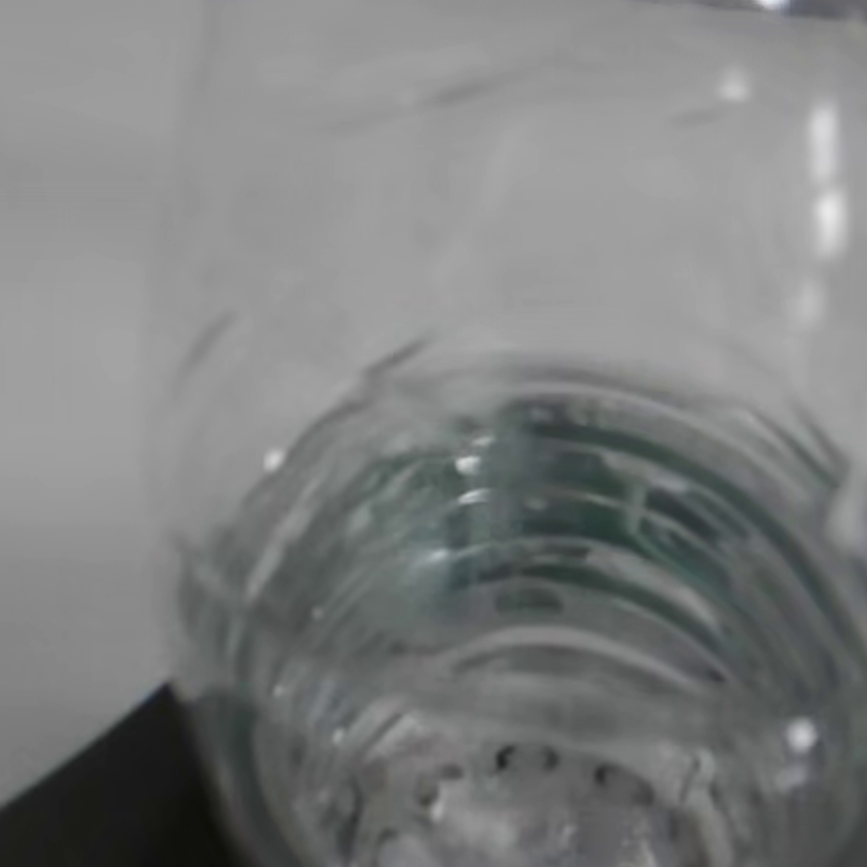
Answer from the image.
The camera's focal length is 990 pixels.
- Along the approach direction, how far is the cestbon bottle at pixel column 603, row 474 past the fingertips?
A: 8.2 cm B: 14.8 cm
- A
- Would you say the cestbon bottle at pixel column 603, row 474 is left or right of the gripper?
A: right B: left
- A
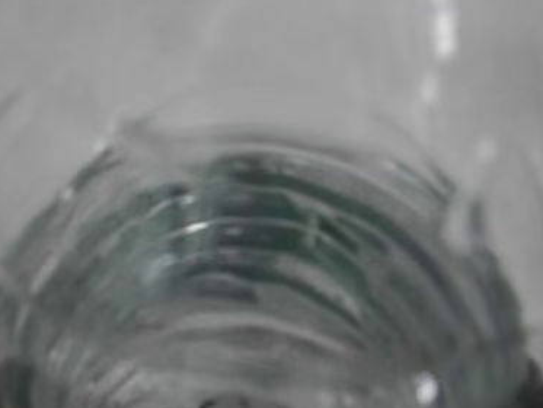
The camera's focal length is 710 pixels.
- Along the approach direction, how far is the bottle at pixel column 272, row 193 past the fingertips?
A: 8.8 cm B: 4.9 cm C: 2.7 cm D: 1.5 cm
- A
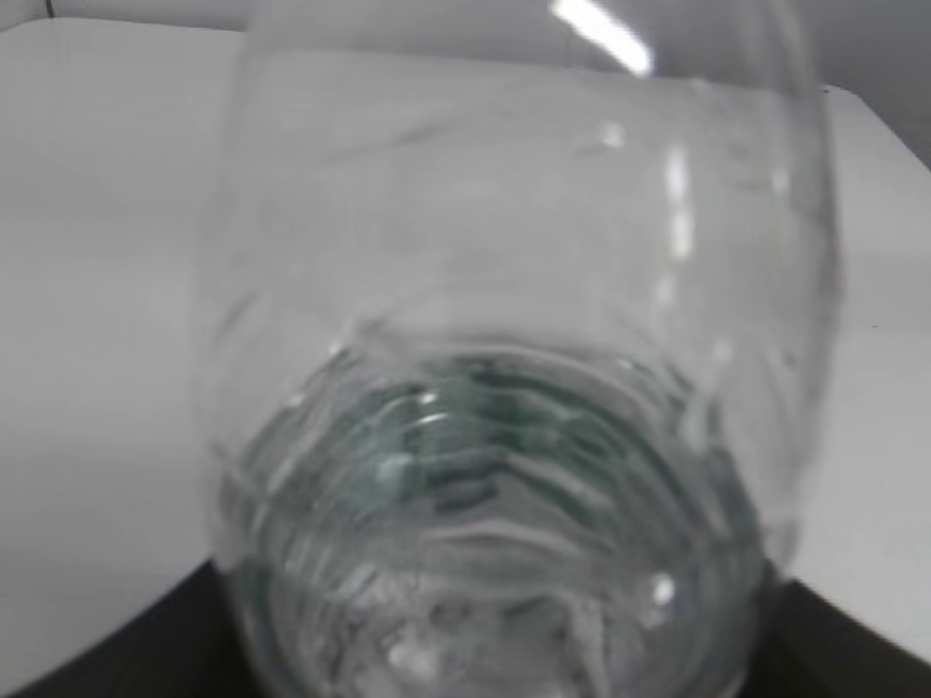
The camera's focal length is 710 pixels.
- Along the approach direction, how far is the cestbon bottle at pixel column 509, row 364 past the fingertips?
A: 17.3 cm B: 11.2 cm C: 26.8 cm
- B
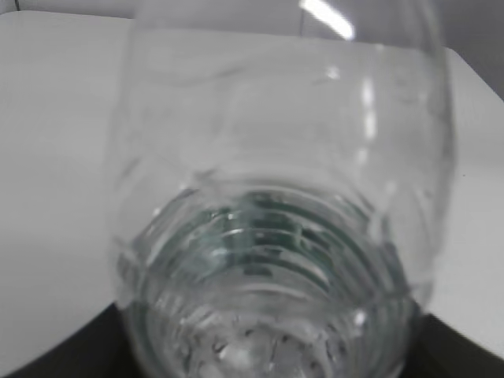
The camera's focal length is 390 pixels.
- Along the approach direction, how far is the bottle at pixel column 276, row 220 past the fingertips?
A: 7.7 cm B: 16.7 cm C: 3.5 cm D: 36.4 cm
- A
